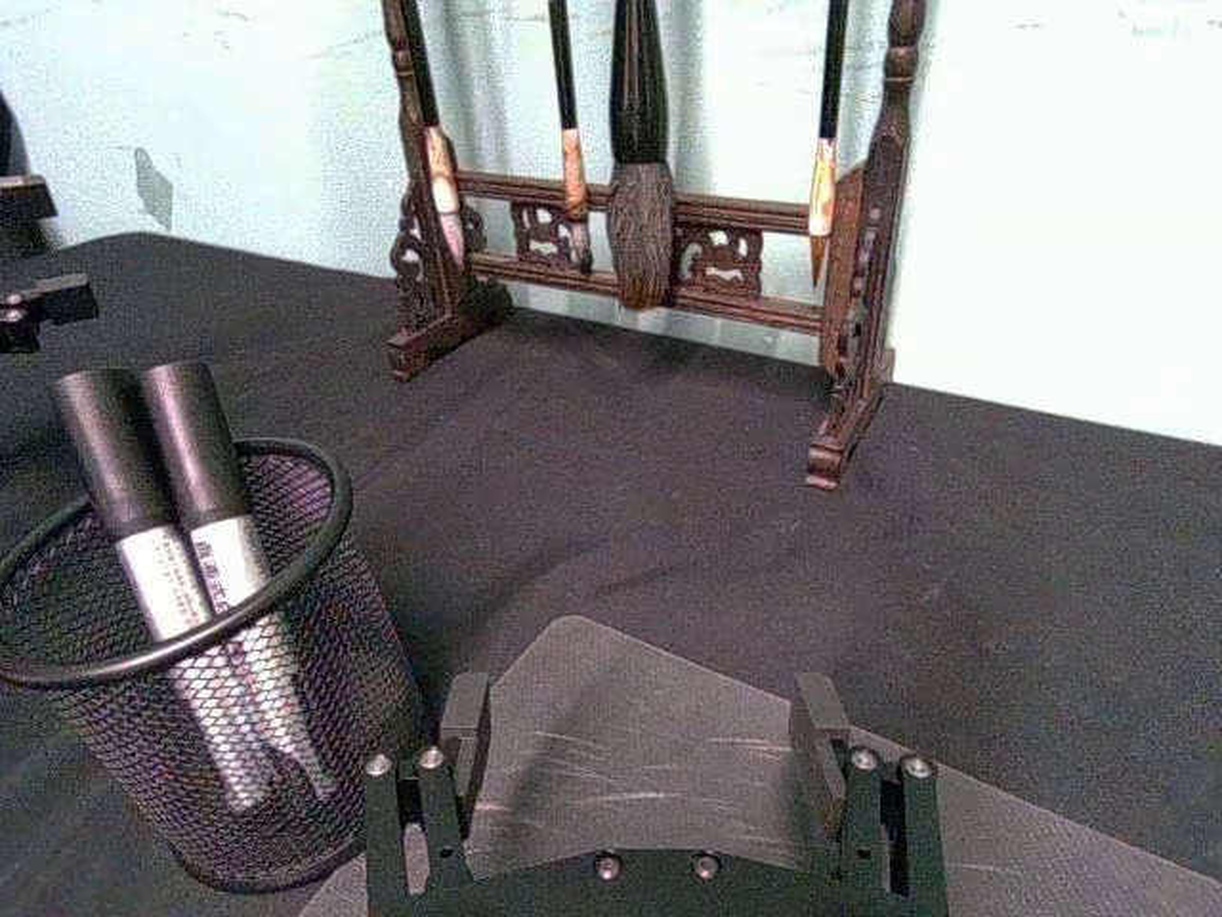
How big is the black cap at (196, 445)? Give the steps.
Physical size ≈ 4.4 cm
Edges: (173, 364), (218, 520)
Size in the image = √((218 - 173)² + (520 - 364)²) = 162 px
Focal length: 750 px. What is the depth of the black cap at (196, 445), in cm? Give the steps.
Depth = focal length × physical size / size in the image = 750 × 4.4 / 162 = 20.4 cm
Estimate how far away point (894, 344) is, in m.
0.383
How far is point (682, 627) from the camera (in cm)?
27.1
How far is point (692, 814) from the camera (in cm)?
21.3
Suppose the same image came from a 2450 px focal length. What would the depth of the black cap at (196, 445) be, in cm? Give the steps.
Depth = focal length × physical size / size in the image = 2450 × 4.4 / 162 = 66.5 cm
